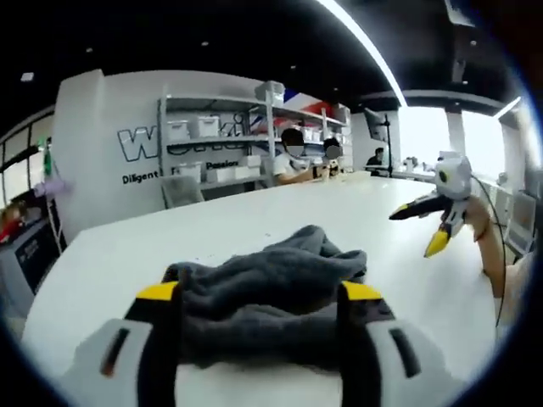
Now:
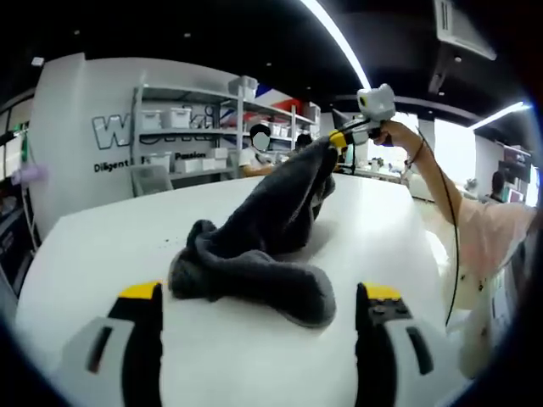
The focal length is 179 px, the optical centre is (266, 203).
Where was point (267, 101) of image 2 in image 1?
[296, 105]
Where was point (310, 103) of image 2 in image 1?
[339, 105]
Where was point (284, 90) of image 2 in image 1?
[312, 93]
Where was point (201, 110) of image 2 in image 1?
[230, 118]
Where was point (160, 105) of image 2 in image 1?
[187, 115]
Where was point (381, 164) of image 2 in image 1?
[415, 164]
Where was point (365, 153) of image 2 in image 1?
[399, 153]
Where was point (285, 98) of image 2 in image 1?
[314, 101]
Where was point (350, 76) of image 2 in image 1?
[376, 74]
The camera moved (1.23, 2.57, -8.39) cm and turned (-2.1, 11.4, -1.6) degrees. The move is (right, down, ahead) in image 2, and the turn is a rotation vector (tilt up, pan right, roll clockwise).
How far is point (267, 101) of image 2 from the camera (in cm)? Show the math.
In image 1: (296, 105)
Lens distortion: too large to triangulate
Depth by eye ≈ 388.4 cm
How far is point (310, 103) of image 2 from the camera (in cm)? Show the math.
In image 1: (339, 105)
Lens distortion: too large to triangulate
Depth by eye ≈ 476.3 cm
